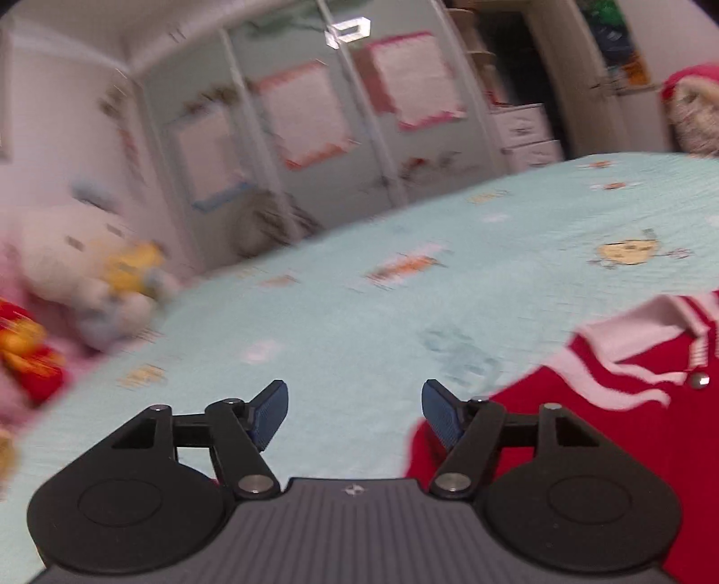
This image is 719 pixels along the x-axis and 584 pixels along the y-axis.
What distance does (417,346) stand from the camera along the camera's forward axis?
0.32m

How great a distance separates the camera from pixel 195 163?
76.74 inches

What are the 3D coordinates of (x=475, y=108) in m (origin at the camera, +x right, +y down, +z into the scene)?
(0.751, -1.208, 1.692)

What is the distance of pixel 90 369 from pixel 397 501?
0.99m

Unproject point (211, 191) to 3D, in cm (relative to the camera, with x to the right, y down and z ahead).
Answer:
(-94.4, -76.6, 201.9)

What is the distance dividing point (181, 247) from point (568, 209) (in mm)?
2211

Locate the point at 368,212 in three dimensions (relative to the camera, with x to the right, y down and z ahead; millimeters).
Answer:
(100, -571, 1996)

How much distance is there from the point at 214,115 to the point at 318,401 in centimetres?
221.7

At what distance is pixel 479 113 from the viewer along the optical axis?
5.583 ft

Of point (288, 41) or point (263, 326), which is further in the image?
point (288, 41)

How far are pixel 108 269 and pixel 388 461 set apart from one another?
112.3 cm

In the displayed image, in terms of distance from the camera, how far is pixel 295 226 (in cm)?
207.0

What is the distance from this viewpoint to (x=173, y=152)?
6.308 feet

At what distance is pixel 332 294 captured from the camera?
55.1 centimetres

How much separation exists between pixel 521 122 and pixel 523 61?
128.8 centimetres

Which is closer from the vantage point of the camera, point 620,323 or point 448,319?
point 620,323

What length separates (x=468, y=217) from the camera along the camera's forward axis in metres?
0.70

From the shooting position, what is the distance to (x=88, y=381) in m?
0.61

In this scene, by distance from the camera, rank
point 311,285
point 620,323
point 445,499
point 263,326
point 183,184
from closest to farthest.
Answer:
1. point 445,499
2. point 620,323
3. point 263,326
4. point 311,285
5. point 183,184

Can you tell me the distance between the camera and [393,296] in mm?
448

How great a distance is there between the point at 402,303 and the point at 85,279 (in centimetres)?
102.7

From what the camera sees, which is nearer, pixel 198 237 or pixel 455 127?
pixel 455 127

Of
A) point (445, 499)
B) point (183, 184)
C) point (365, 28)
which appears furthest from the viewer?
point (183, 184)
